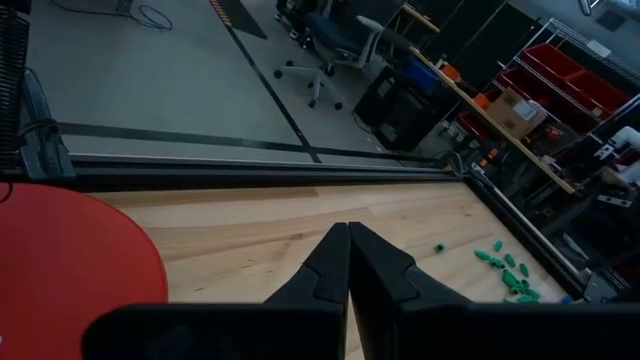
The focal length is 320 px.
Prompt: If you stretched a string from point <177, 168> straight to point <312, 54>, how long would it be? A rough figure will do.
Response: about 4.0 m

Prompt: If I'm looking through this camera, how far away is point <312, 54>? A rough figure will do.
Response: about 3.9 m

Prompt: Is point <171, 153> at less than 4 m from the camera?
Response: yes

